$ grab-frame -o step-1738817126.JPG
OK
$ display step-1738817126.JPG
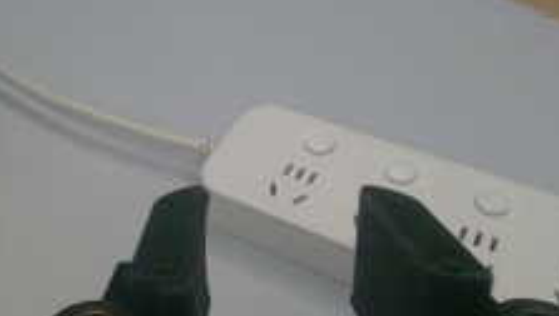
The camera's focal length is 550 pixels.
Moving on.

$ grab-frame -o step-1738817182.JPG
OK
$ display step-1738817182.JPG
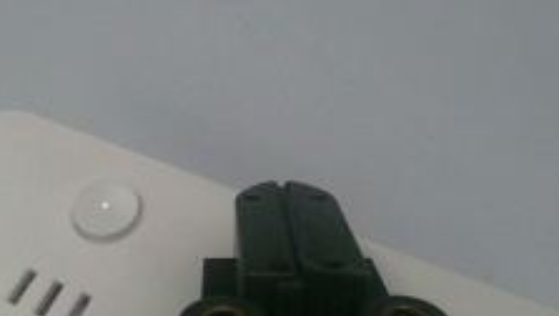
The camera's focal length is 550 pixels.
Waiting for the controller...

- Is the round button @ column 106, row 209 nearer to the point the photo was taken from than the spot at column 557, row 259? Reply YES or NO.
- YES
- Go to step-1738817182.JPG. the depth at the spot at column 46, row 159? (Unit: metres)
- 0.117m
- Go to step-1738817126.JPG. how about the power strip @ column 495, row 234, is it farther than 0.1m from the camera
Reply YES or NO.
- YES
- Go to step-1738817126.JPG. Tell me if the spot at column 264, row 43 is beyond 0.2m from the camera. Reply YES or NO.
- YES
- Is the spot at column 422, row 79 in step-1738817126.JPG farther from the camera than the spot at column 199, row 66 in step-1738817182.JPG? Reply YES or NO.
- YES
